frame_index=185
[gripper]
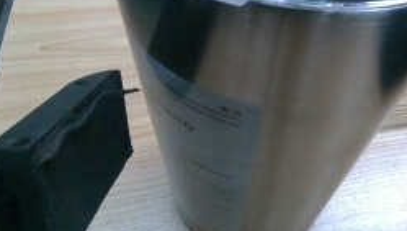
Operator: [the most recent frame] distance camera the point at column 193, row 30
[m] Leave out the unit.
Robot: 0.065
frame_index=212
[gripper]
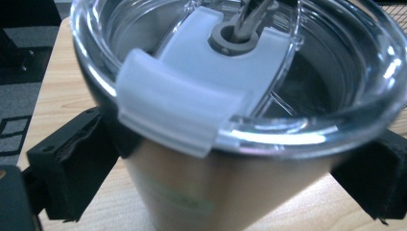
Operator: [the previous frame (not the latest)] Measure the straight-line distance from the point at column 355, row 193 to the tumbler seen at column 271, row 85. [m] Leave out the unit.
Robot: 0.159
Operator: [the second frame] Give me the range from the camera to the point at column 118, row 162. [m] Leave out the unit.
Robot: 0.198
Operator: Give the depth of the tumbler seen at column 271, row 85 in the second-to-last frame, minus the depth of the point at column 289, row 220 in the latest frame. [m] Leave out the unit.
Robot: -0.111
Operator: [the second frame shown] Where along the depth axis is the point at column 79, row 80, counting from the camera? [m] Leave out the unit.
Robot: 0.258
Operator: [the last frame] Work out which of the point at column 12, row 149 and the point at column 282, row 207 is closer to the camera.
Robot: point at column 282, row 207
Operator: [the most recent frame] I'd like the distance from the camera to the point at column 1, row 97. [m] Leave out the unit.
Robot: 0.972
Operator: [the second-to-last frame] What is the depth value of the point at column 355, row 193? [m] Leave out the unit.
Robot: 0.199
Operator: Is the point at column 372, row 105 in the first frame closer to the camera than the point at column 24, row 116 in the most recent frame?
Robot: Yep.
